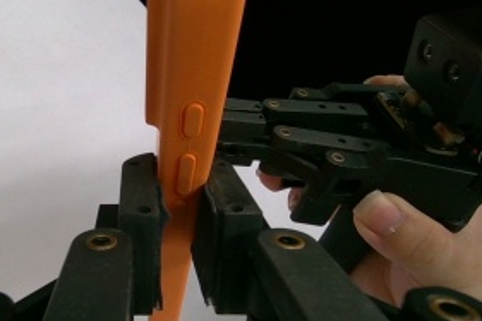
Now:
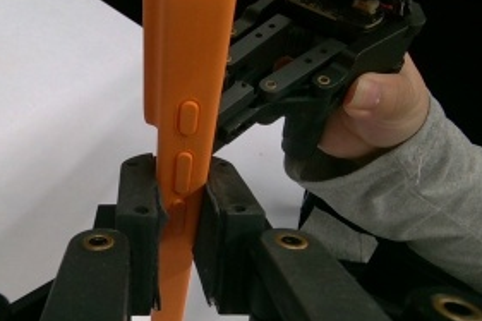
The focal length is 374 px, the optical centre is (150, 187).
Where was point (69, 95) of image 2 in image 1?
[125, 118]
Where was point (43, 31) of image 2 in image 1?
[118, 53]
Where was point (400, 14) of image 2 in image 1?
moved
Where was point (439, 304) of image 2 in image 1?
on the gripper
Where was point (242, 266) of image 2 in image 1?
on the gripper
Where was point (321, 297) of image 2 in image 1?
on the gripper
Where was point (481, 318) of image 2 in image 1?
on the gripper
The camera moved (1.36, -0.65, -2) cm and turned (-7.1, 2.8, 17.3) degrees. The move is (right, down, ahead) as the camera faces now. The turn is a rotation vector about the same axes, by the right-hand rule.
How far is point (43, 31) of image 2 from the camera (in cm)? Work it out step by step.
Match in image 1: (118, 53)
Lens distortion: small
Corrected for the turn = (118, 53) rotated by (7.1, -2.8, -17.3) degrees = (49, 17)
Disparity in y = 17 - 31 = -14 px
Pixels from centre = 17 - 187 = -170 px
Depth = (focal length * move down - pixels from centre * move ahead) / disparity = (374 * (-0.65) - (-170) * (-2)) / (-14) = (-243.1 - 340) / (-14) = -583.1 / (-14) = 41.6 cm
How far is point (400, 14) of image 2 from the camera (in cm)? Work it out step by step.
Match in image 1: it moved, so can't triangulate
Depth by eye ~ 17.1 cm
